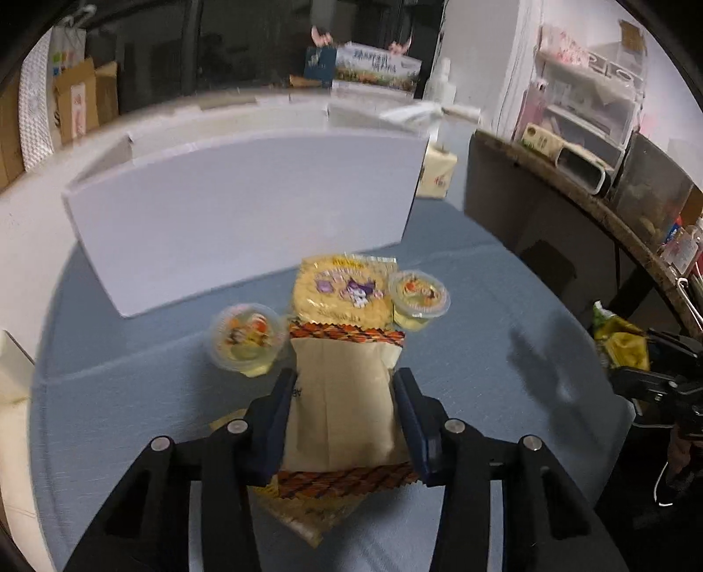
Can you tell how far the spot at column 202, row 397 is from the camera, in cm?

Approx. 14.5 centimeters

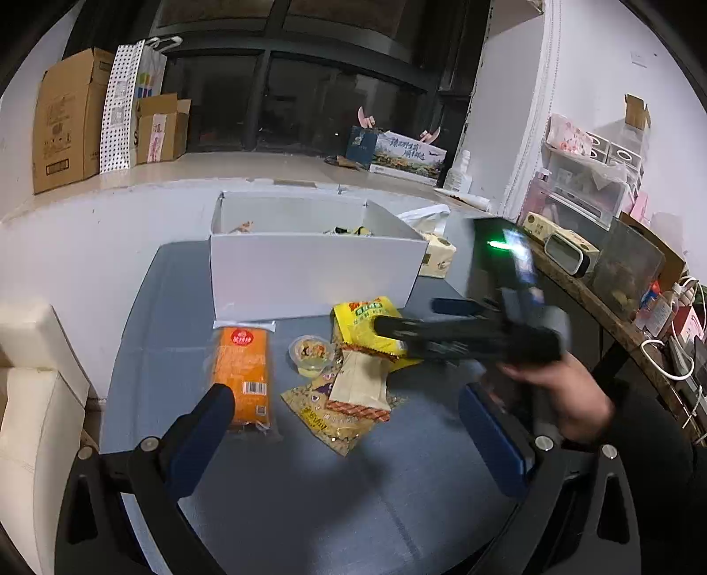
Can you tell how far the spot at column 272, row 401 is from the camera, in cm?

Approx. 24.9 centimeters

